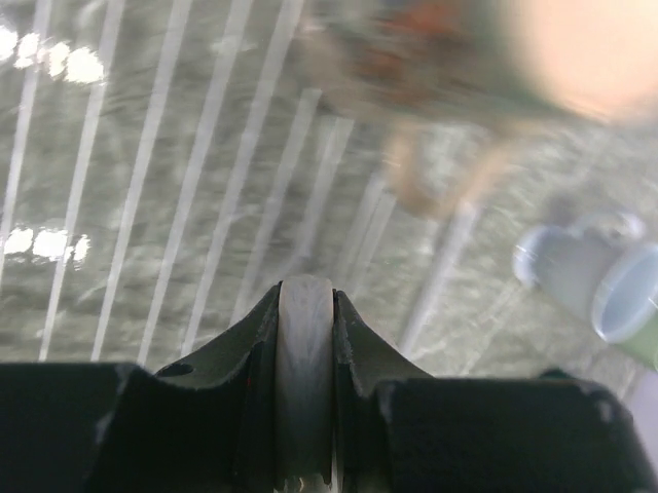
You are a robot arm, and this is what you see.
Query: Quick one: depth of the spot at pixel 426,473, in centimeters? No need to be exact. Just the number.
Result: 3
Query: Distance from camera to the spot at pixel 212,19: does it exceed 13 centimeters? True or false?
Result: true
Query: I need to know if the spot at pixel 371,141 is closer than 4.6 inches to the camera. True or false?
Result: false
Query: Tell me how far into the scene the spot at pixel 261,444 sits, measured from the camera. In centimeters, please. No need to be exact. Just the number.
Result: 8
